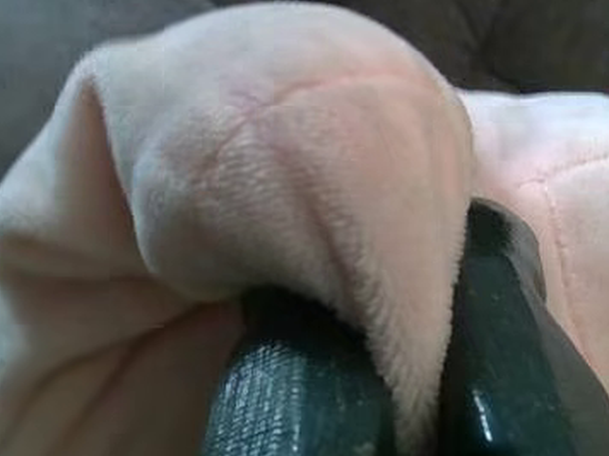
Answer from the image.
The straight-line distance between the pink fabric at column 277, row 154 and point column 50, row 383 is 6.9 centimetres.
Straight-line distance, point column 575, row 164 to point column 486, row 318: 6.2 centimetres.
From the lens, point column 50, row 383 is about 10.9 centimetres away.
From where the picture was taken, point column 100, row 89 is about 8.1 centimetres away.
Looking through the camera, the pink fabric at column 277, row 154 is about 5.9 centimetres away.
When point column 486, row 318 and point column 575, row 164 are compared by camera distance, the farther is point column 575, row 164.
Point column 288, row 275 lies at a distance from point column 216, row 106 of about 1.7 centimetres.
